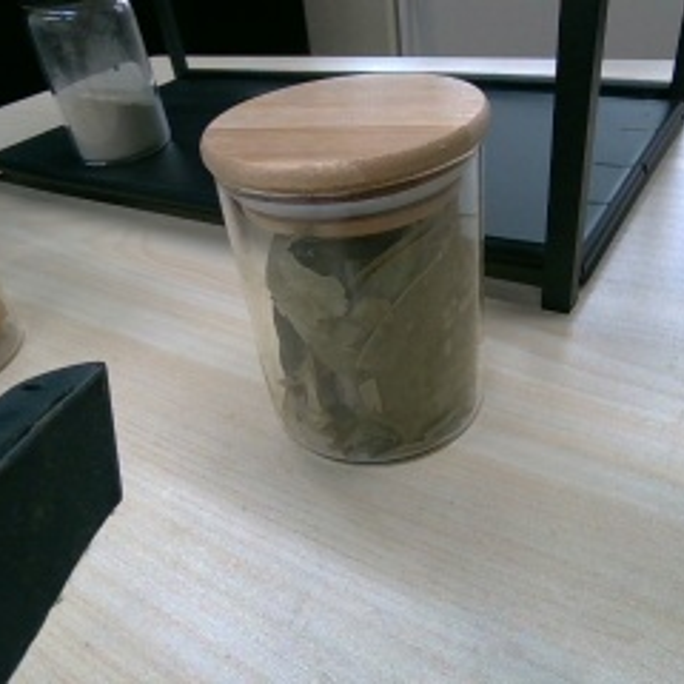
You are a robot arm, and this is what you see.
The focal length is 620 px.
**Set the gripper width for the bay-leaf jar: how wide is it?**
0.061m.

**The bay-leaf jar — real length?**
0.104m.

